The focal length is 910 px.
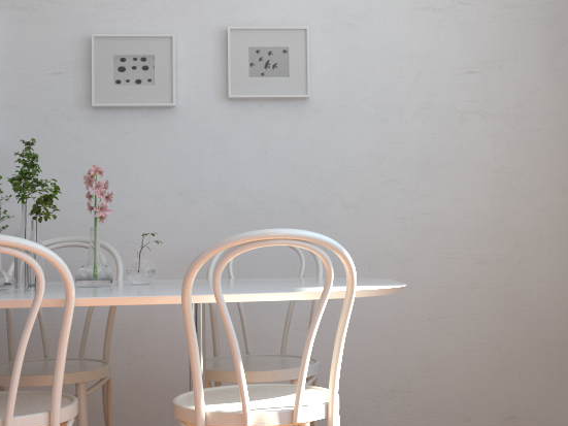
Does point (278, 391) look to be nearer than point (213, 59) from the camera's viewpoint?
Yes

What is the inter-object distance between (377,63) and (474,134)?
472mm

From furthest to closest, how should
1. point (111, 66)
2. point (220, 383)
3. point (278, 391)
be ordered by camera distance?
point (111, 66) → point (220, 383) → point (278, 391)

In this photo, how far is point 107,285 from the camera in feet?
8.53

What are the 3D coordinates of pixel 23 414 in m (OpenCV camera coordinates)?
(-0.59, 0.45, 2.11)

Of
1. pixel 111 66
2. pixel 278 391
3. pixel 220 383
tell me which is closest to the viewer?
pixel 278 391

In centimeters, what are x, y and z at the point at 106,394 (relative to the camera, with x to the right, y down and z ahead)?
(-58, 59, 302)

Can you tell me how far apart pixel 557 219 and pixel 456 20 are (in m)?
0.88

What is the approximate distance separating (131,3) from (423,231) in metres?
1.43

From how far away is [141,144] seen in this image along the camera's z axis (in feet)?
11.5

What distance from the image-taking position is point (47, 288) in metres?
2.57

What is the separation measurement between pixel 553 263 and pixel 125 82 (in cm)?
179

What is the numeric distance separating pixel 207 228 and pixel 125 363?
1.94 ft

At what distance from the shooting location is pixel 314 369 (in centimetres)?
279

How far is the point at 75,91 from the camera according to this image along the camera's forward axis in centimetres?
350

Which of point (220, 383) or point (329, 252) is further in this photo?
point (329, 252)

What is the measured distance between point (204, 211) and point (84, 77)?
687 millimetres

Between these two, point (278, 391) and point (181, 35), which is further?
point (181, 35)

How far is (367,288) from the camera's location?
89.1 inches

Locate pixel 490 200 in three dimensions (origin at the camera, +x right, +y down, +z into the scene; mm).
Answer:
(807, -48, 3546)

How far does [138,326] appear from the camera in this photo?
3487mm

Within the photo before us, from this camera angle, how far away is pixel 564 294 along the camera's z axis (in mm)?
3545

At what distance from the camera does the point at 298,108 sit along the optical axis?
11.6 feet
